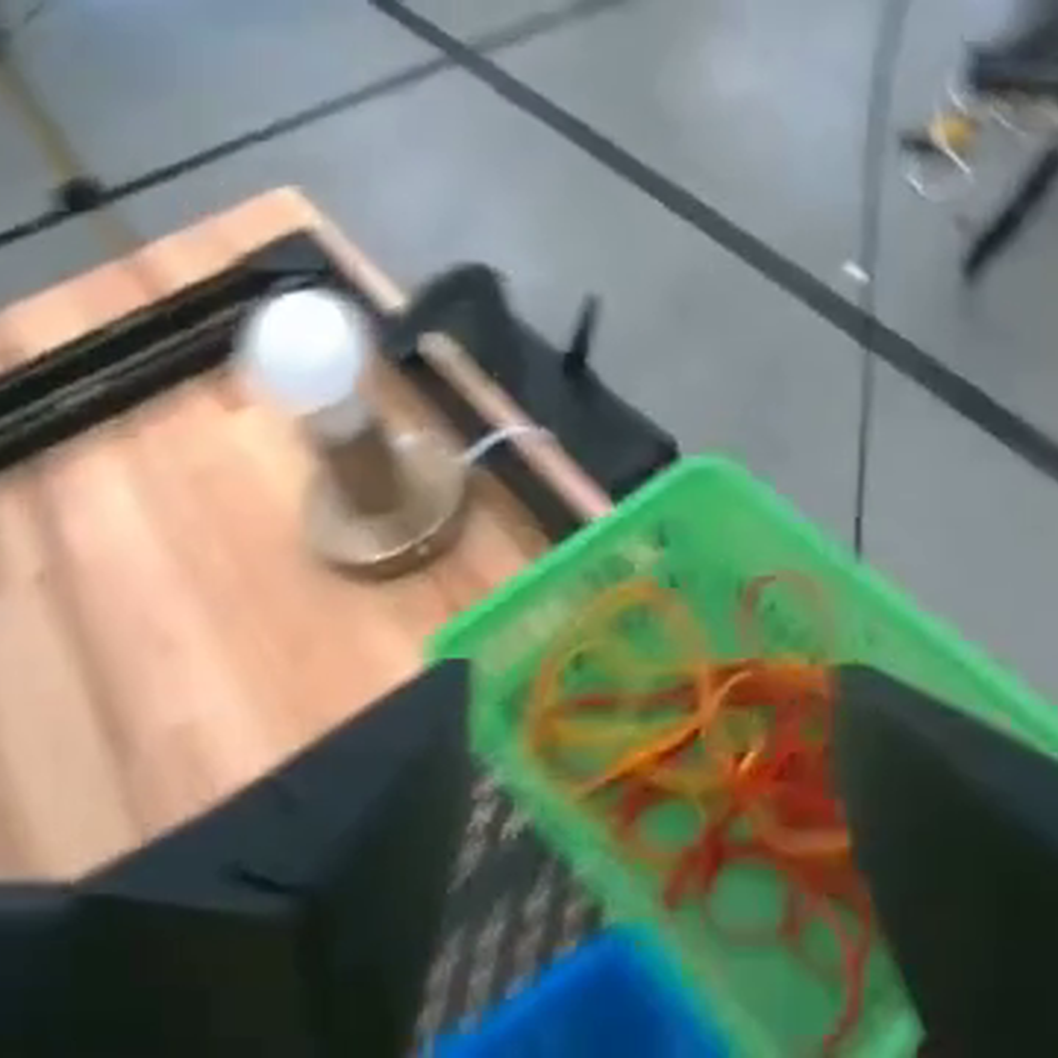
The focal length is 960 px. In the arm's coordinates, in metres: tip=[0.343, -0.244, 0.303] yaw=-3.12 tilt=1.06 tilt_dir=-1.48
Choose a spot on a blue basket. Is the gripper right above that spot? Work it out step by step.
Blue basket: pixel (603, 1003)
Where the gripper would land: (701, 993)
Error right in the image ≈ -0.022 m
Error up in the image ≈ -0.001 m
Image right, in the arm's axes = (cos(yaw), sin(yaw)) = (cos(-3.12), sin(-3.12)) = (-1.000, -0.022)
Image up, in the arm's axes = (-sin(yaw), cos(yaw)) = (0.022, -1.000)
Move = error right · image right + error up · image up = -0.022 · (-1.000, -0.022) + (-0.001) · (0.022, -1.000) = (0.022, 0.001) m
Target = tip + move = (0.343, -0.244) + (0.022, 0.001) = (0.365, -0.243) m
Length of the move = √(0.022² + 0.001²) = 0.022 m
Lined up (within 0.02 m)? 0.022 ≥ 0.02, so no
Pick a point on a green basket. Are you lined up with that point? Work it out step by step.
Green basket: pixel (700, 530)
Where the gripper would land: (701, 993)
Error right in the image ≈ 0.010 m
Error up in the image ≈ 0.144 m
Image right, in the arm's axes = (cos(yaw), sin(yaw)) = (cos(-3.12), sin(-3.12)) = (-1.000, -0.022)
Image up, in the arm's axes = (-sin(yaw), cos(yaw)) = (0.022, -1.000)
Move = error right · image right + error up · image up = 0.010 · (-1.000, -0.022) + 0.144 · (0.022, -1.000) = (-0.007, -0.144) m
Target = tip + move = (0.343, -0.244) + (-0.007, -0.144) = (0.336, -0.388) m
Length of the move = √((-0.007)² + (-0.144)²) = 0.144 m
Lined up (within 0.02 m)? 0.144 ≥ 0.02, so no
